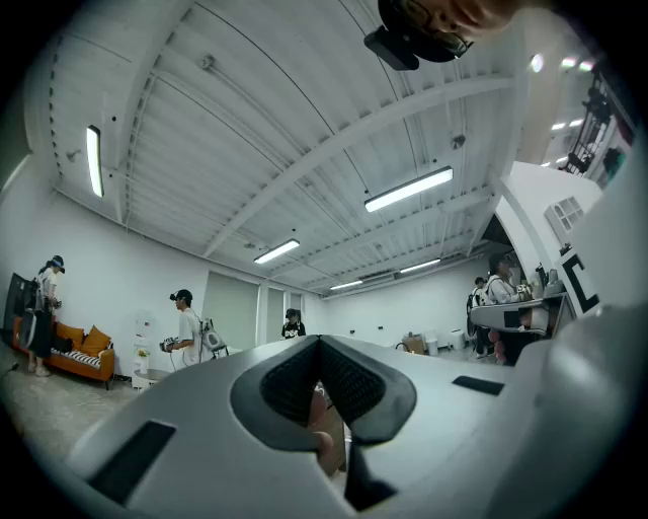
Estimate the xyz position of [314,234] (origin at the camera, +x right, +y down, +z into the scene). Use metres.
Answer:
(-0.129, -0.484, 2.879)

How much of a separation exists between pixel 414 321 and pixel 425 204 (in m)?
3.924

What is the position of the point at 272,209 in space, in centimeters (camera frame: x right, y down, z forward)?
(-73.0, -76.8, 219.1)

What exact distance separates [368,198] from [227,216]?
87.50 inches

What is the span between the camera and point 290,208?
221.3 cm

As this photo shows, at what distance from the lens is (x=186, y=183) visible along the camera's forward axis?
1.516 m

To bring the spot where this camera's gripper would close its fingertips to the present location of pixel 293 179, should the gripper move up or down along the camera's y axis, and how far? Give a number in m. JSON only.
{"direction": "up", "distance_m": 0.942}

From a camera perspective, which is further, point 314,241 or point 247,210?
point 314,241

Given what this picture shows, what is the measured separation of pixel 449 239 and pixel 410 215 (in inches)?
75.81

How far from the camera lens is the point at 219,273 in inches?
129.90

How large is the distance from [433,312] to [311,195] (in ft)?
16.596

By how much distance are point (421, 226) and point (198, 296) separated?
16.216ft

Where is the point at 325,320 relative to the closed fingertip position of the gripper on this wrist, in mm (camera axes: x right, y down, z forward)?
(175, 2506, 6041)

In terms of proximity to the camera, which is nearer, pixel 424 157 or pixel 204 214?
pixel 424 157

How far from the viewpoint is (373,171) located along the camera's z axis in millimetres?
1706

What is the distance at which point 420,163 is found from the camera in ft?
5.096

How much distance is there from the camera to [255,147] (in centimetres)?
132.1

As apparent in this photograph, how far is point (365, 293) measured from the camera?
5624 mm

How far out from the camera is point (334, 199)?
2.111 meters

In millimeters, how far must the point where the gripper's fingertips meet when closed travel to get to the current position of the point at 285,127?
1750

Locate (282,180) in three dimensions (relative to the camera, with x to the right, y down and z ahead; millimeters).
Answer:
(-436, -905, 1605)

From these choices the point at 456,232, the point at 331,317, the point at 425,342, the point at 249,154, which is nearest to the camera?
the point at 249,154

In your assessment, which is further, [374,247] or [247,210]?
[374,247]

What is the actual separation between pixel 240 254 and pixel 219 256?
1.681ft

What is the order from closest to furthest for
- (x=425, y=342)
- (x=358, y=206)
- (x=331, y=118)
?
1. (x=331, y=118)
2. (x=358, y=206)
3. (x=425, y=342)

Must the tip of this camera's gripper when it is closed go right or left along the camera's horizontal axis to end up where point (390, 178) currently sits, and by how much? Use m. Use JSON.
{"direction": "right", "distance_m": 0.916}

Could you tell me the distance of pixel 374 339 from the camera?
4967 mm
